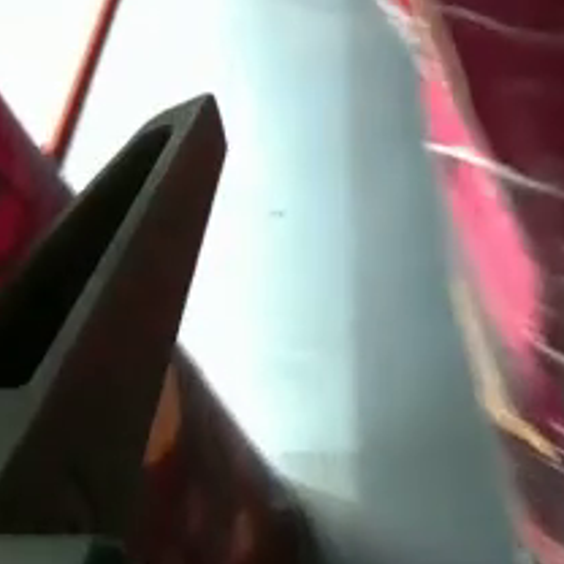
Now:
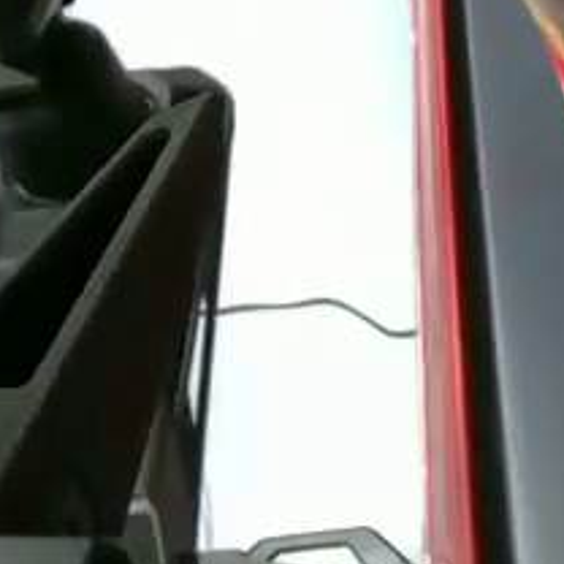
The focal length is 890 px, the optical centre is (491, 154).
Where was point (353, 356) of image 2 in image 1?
hidden
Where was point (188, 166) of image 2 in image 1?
on the gripper
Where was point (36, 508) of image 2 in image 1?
on the gripper
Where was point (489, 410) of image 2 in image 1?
out of view
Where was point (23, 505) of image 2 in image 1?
on the gripper
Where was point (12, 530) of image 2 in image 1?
on the gripper
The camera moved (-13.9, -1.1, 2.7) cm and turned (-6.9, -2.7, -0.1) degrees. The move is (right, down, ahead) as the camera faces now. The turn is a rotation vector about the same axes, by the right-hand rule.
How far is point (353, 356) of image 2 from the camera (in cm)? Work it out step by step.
In image 1: hidden, so can't triangulate
Depth by eye ≈ 133.7 cm
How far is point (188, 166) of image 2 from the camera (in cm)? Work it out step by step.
In image 1: it moves with the camera, so can't triangulate
Depth by eye ≈ 11.0 cm
